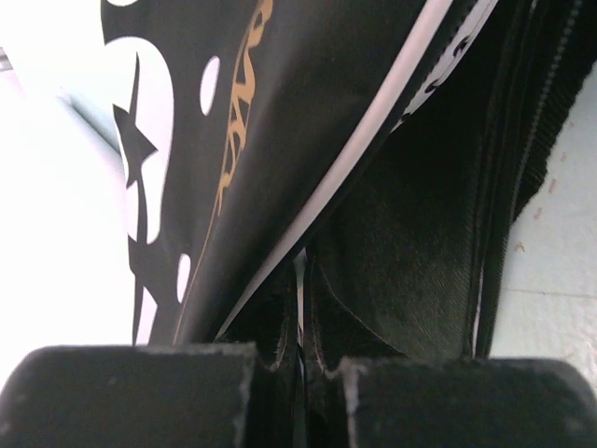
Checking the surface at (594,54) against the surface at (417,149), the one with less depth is the surface at (594,54).
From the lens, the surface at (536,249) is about 13.5 cm away.
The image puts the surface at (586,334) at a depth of 13.5 cm.
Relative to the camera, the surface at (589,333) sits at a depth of 13.4 cm.
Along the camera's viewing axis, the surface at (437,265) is 15.3 cm out.
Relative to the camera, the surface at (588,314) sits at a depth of 13.2 cm.
